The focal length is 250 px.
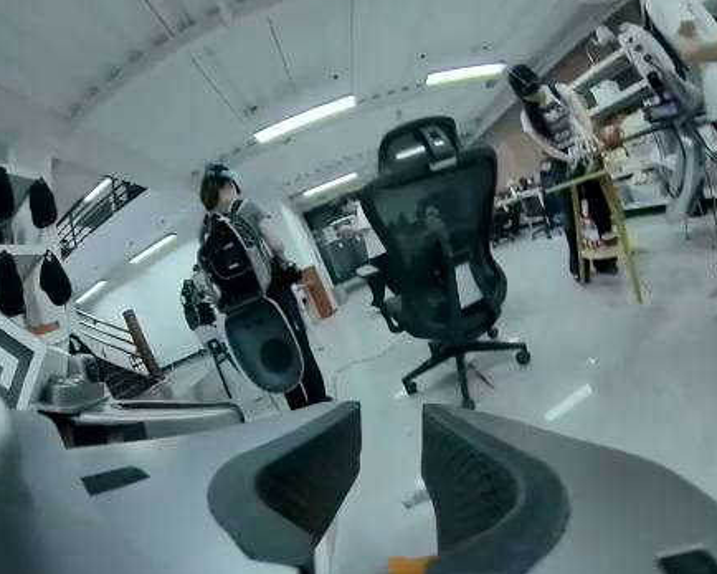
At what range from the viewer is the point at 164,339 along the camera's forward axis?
473.6 centimetres

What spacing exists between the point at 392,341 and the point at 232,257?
142.9 cm

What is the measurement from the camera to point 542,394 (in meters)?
0.783

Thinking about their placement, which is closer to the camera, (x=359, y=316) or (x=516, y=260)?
(x=516, y=260)

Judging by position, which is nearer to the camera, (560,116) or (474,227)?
(474,227)

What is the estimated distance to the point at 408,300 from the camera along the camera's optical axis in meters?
0.941

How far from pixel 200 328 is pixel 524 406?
9.516 ft

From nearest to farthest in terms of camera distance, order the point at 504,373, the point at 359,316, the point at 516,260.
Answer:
1. the point at 504,373
2. the point at 516,260
3. the point at 359,316

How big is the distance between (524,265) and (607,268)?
106.0 cm

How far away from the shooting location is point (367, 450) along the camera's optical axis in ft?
3.223

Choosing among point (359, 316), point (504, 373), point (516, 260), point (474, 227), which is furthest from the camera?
point (359, 316)

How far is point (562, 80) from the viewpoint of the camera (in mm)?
2366

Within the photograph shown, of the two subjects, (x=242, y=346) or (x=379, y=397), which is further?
(x=379, y=397)

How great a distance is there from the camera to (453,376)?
121.5 centimetres

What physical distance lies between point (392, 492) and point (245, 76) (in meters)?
3.331

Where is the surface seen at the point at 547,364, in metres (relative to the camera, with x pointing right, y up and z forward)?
(0.840, -0.359, 0.913)

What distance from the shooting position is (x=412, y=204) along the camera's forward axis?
2.482 feet

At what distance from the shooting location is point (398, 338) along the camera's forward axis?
2.107 m

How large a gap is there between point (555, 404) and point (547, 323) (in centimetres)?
65.8

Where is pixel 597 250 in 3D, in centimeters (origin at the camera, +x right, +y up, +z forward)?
(132.9, 20.2, 103.0)

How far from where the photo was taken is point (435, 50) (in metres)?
2.331

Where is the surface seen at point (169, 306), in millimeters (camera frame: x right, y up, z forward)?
(-3950, -421, 4678)

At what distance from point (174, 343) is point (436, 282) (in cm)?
586.2
